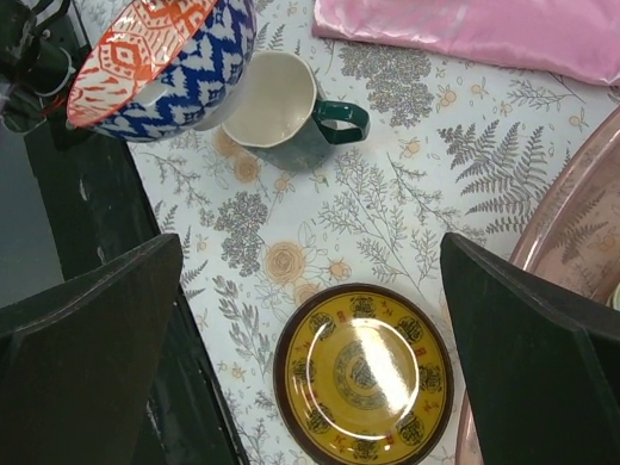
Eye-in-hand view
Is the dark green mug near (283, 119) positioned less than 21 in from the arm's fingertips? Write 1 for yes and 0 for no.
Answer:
1
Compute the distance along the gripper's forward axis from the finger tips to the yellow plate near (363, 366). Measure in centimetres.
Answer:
approx. 5.5 cm
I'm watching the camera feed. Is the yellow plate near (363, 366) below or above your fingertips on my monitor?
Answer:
below
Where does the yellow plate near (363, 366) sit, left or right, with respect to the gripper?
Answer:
right
